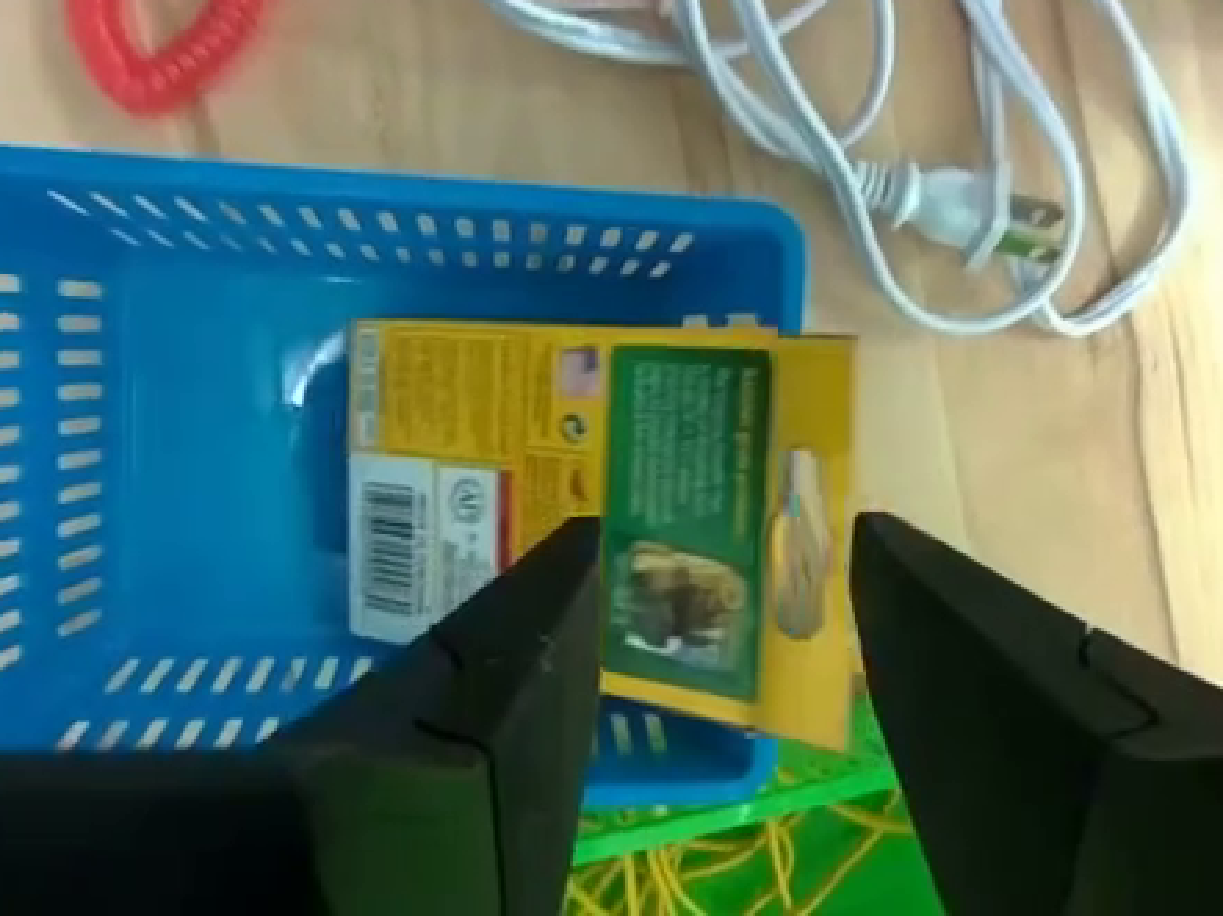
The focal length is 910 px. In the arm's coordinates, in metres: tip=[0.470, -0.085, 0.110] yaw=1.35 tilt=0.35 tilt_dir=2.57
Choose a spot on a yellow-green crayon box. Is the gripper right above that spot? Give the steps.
Yellow-green crayon box: at (684, 488)
Going straight down, the gripper lands at: (698, 517)
Offset right in the image ≈ -0.002 m
Offset up in the image ≈ 0.005 m
Image right, in the arm's axes = (cos(yaw), sin(yaw)) = (cos(1.35), sin(1.35)) = (0.219, 0.976)
Image up, in the arm's axes = (-sin(yaw), cos(yaw)) = (-0.976, 0.219)
Move = offset right * image right + offset up * image up = -0.002 * (0.219, 0.976) + 0.005 * (-0.976, 0.219) = (-0.005, -0.001) m
New position = tip + move = (0.470, -0.085) + (-0.005, -0.001) = (0.465, -0.086) m
Length of the move = sqrt((-0.005)^2 + (-0.001)^2) = 0.005 m
Lined up (within 0.02 m)? 0.005 < 0.02, so yes
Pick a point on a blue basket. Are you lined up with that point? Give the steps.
Blue basket: at (117, 474)
Going straight down, the gripper lands at: (698, 517)
Offset right in the image ≈ -0.121 m
Offset up in the image ≈ 0.003 m
Image right, in the arm's axes = (cos(yaw), sin(yaw)) = (cos(1.35), sin(1.35)) = (0.219, 0.976)
Image up, in the arm's axes = (-sin(yaw), cos(yaw)) = (-0.976, 0.219)
Move = offset right * image right + offset up * image up = -0.121 * (0.219, 0.976) + 0.003 * (-0.976, 0.219) = (-0.029, -0.117) m
New position = tip + move = (0.470, -0.085) + (-0.029, -0.117) = (0.441, -0.202) m
Length of the move = sqrt((-0.029)^2 + (-0.117)^2) = 0.121 m
Lined up (within 0.02 m)? 0.121 >= 0.02, so no
